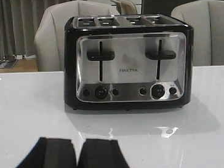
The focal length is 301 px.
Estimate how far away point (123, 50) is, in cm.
59.5
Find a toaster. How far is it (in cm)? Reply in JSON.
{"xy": [128, 62], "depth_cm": 60.4}
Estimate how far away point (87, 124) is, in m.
0.590
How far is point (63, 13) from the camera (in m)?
1.504
